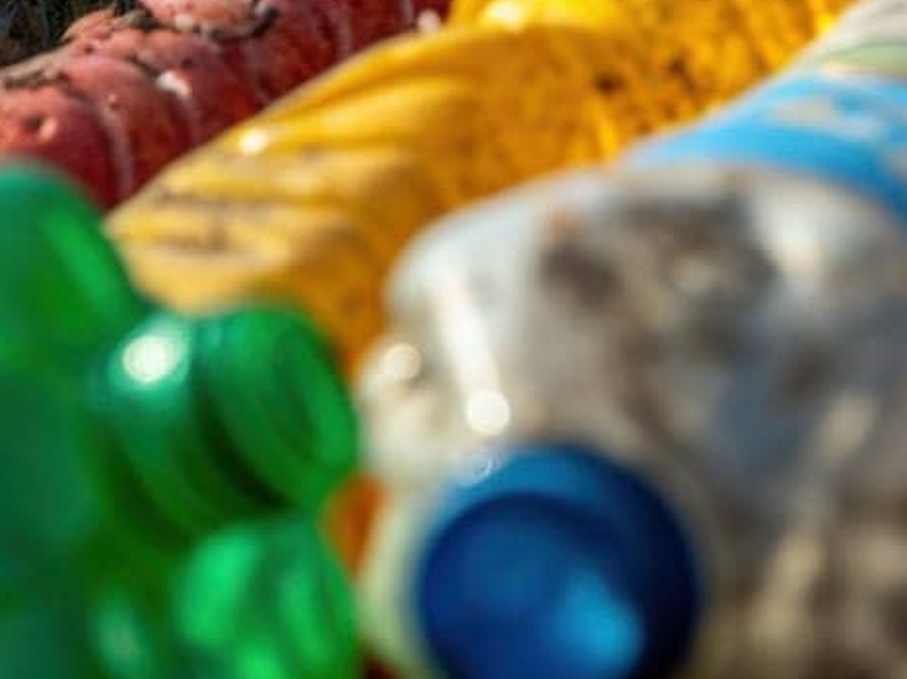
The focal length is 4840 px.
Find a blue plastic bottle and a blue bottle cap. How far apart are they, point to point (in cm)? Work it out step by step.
Blue plastic bottle: pixel (828, 390), depth ≈ 71.0 cm
Blue bottle cap: pixel (556, 590), depth ≈ 69.4 cm
Offset across the image ≈ 4.8 cm
Depth offset = 71.0 - 69.4 = 1.6 cm
Distance = √(offset across the image² + depth offset²) = √(4.8² + 1.6²) = 5.1 cm
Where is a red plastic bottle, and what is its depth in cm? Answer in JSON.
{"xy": [218, 41], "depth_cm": 89.5}
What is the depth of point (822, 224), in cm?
72.6
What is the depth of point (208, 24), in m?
0.90
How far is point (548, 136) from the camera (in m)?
0.83
